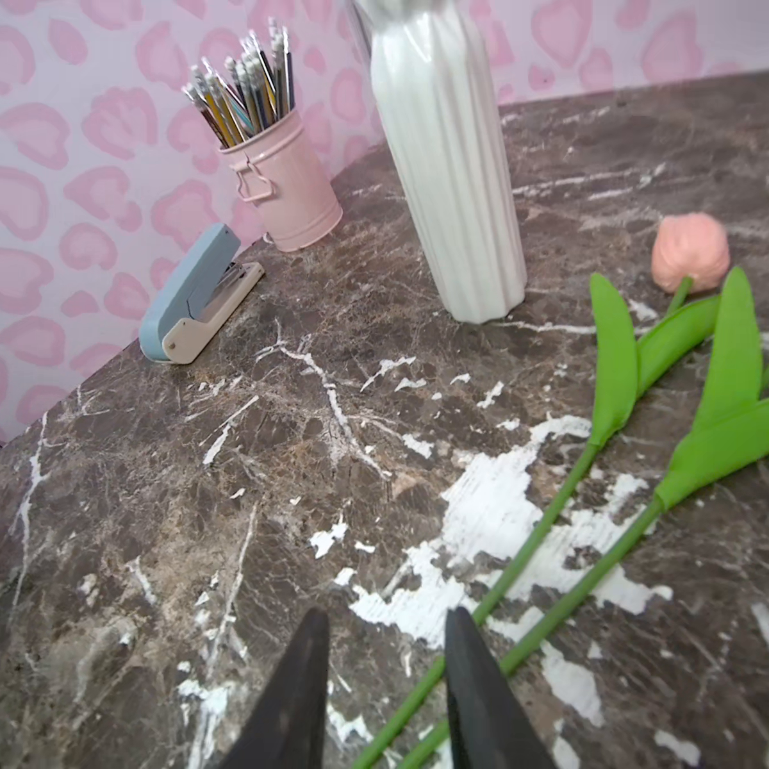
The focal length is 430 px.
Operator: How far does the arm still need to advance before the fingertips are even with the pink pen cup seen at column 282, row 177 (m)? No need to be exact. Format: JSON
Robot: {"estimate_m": 0.43}
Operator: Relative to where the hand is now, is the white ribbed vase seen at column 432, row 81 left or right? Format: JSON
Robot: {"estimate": "right"}
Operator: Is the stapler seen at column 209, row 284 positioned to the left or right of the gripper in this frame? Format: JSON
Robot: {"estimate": "left"}
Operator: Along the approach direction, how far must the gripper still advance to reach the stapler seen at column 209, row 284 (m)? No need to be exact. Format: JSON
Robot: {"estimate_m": 0.37}
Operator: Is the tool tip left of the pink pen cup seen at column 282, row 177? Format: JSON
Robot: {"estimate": false}
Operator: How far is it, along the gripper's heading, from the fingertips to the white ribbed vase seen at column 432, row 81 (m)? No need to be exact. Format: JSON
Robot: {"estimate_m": 0.17}
